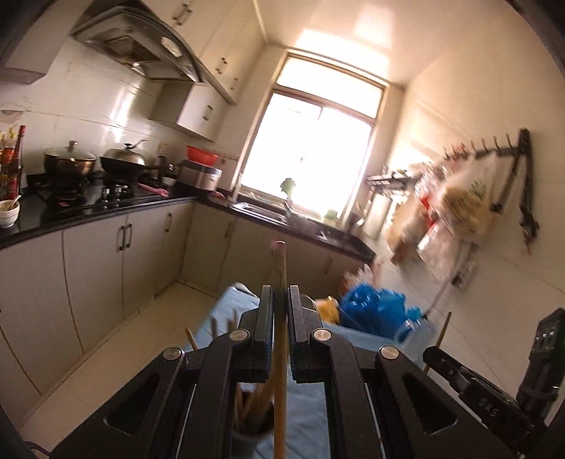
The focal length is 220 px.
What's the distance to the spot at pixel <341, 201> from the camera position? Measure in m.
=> 2.106 m.
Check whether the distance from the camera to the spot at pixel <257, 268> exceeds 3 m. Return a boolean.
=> False
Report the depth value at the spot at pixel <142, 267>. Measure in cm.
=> 111.0 cm.
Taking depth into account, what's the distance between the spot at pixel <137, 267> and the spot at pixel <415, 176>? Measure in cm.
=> 167.4 cm.
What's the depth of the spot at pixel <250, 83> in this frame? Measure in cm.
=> 183.1 cm.
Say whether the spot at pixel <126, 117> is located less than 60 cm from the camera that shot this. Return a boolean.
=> False
